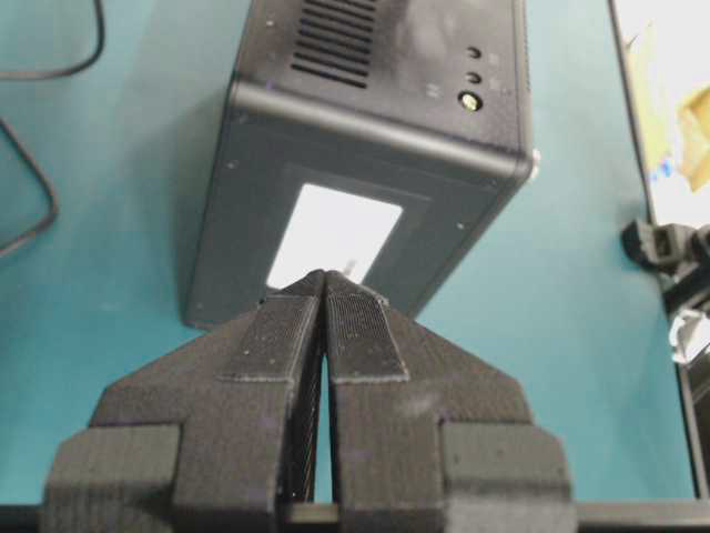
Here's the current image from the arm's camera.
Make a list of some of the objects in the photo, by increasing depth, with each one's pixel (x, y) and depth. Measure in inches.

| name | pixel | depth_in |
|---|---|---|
| black clamp | [217, 432] | 2.7 |
| black metal box | [375, 142] | 10.3 |

